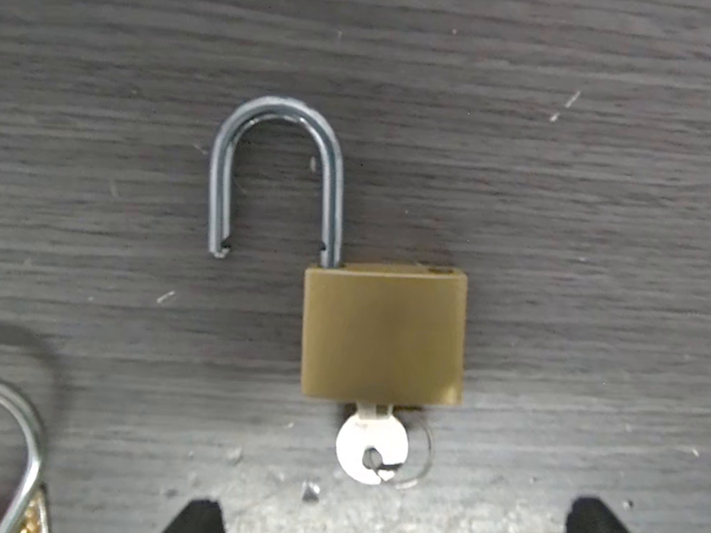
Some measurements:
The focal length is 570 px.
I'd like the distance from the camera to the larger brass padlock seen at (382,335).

12.1 cm.

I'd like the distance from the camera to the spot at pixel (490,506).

14.1 cm.

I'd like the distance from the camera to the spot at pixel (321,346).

12.2 cm.

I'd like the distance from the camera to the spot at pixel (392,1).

12.0 cm.

